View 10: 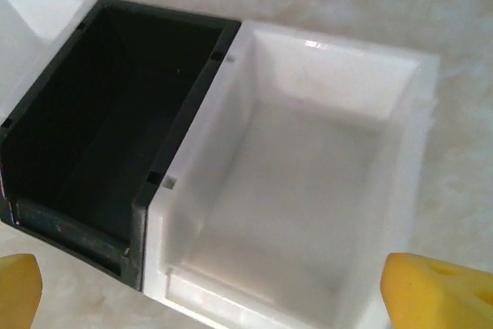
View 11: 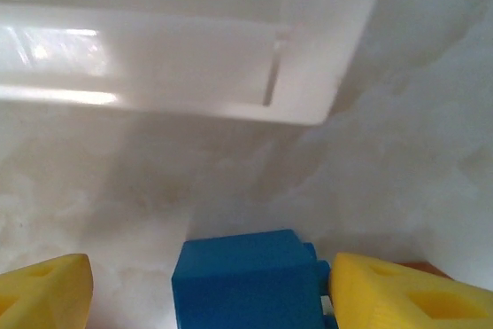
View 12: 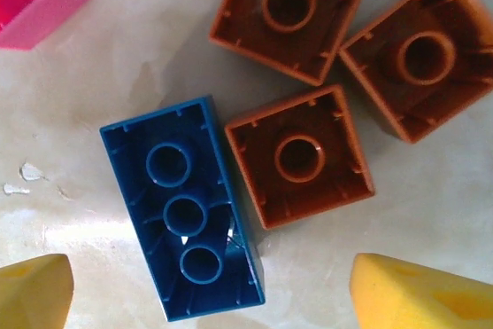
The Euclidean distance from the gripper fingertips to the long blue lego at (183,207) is 23 millimeters.
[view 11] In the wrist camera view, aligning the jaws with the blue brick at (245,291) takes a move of 9 millimeters right and 3 millimeters down.
